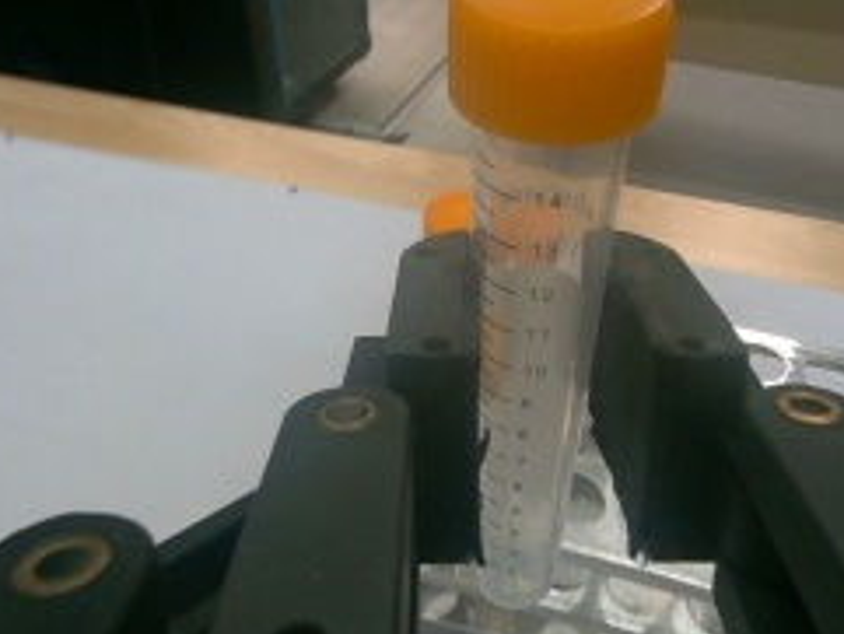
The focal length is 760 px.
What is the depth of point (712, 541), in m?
0.081
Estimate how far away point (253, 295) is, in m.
0.374
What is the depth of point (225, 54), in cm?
148.0
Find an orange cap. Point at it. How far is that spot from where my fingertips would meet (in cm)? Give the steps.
Where the fingertips would meet: at (539, 348), depth ≈ 11.2 cm
Orange cap: at (558, 12), depth ≈ 5.9 cm
Ahead = object depth - fingertip depth = 5.9 - 11.2 = -5.3 cm
Right of the fingertips ≈ -0.3 cm
Down from the fingertips ≈ -2.9 cm
Total distance = √(ahead² + right² + down²) = √((-5.3)² + (-0.3)² + (-2.9)²) = 6.0 cm
